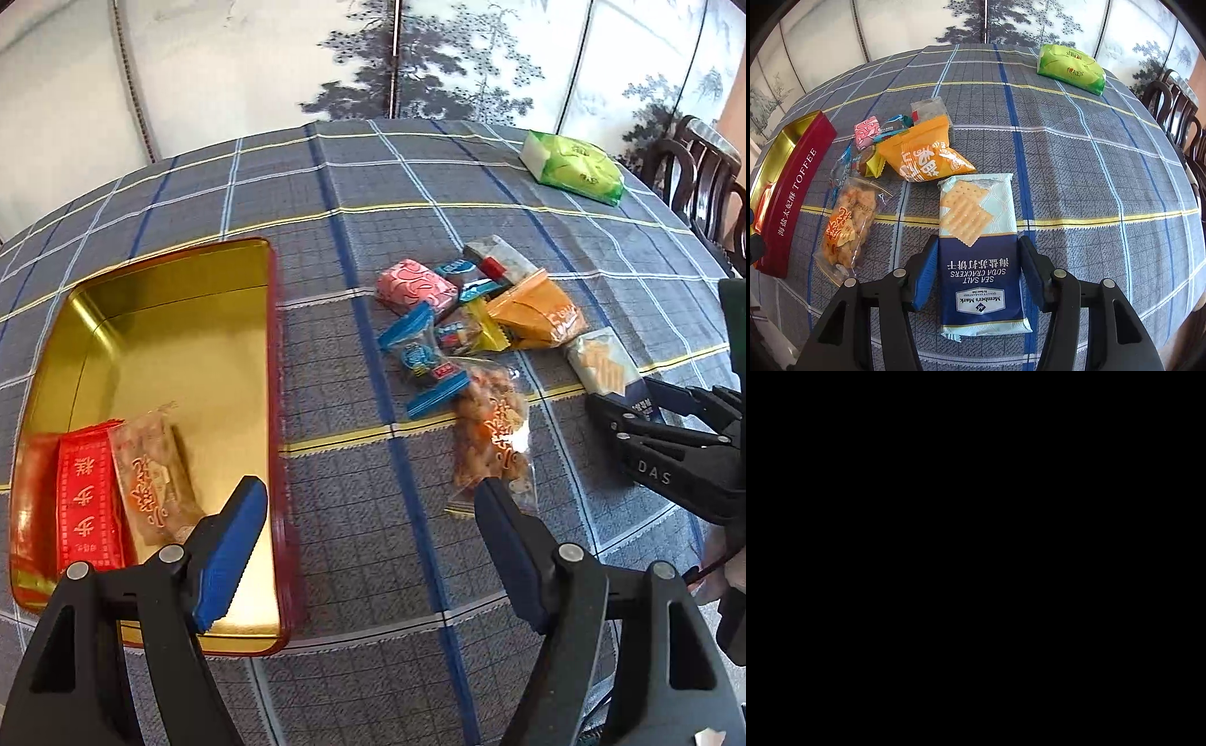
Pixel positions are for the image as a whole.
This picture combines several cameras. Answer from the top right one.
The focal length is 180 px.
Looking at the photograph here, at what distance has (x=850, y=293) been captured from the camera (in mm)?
54

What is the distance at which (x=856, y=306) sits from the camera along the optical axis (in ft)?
0.159

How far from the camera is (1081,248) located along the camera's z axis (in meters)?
0.122

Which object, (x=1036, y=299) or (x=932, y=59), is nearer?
(x=1036, y=299)

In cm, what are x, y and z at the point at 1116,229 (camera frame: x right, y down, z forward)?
(13.2, 3.4, 12.8)

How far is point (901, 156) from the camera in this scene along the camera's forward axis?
0.120 metres

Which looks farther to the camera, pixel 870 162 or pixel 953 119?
pixel 953 119

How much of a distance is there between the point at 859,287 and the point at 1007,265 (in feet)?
0.282

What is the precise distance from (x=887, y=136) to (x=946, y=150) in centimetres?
7.0

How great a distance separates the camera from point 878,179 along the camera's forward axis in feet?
0.498

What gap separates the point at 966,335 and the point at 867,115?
289 mm

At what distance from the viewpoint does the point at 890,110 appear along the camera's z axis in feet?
0.672

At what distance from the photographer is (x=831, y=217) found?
108mm

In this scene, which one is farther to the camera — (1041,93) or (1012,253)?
(1041,93)

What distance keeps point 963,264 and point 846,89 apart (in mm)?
460

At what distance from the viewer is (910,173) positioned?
0.393 ft

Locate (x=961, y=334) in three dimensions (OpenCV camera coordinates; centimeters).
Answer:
(-1.1, 8.8, 8.4)

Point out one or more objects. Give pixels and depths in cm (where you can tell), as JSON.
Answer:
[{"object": "green tissue pack", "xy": [1072, 68], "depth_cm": 21.9}, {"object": "orange bag", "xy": [924, 157], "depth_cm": 11.8}, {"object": "clear fried-snack bag", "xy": [847, 222]}, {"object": "soda cracker pack", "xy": [975, 234], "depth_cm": 11.3}]
